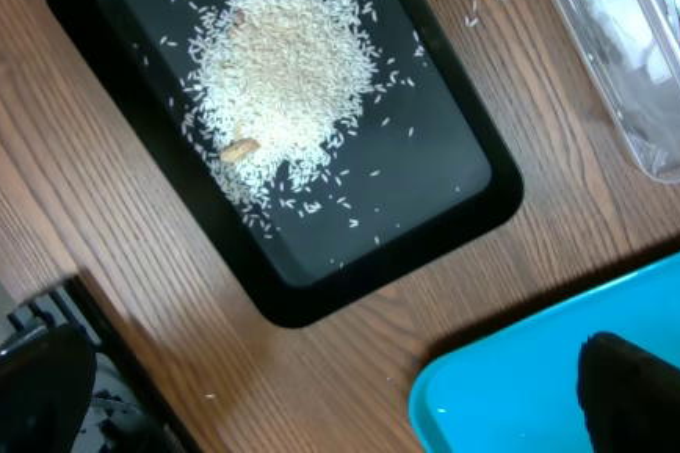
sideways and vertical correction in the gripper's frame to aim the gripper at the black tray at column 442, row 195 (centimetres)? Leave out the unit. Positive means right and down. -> 7, 9
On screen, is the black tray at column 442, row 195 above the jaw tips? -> yes
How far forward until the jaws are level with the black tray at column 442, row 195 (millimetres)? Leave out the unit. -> 235
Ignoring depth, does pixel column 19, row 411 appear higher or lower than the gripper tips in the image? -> lower
